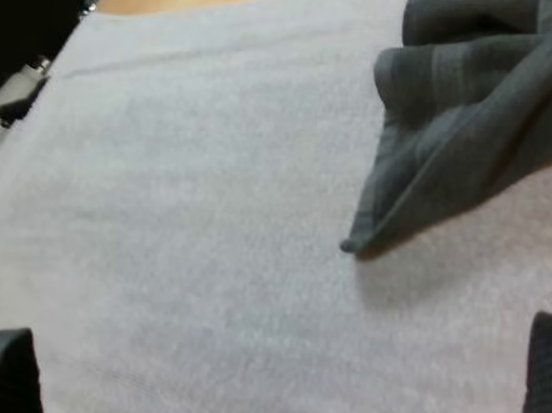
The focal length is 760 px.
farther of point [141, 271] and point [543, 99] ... point [141, 271]
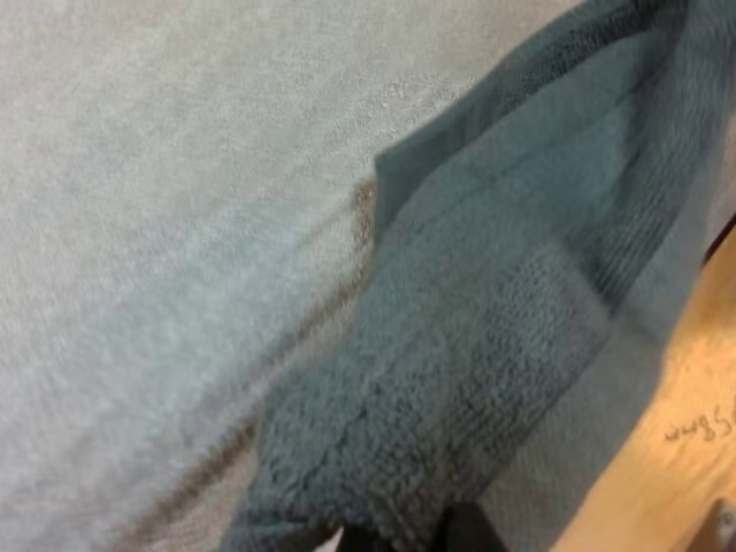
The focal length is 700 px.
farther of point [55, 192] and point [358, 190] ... point [358, 190]
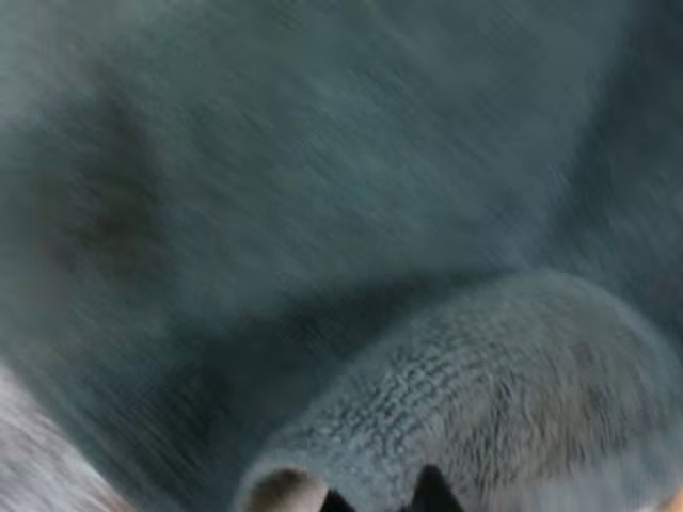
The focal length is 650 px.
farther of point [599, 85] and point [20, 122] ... point [599, 85]
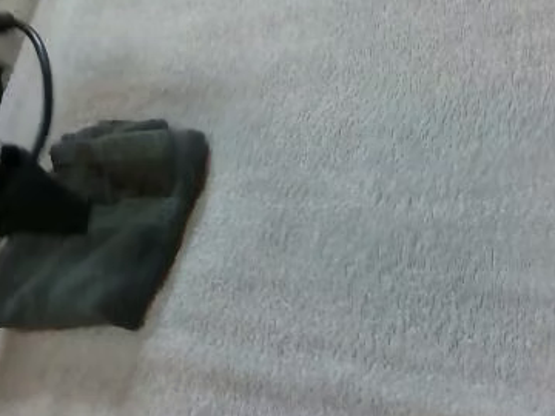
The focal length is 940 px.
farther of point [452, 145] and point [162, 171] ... point [162, 171]
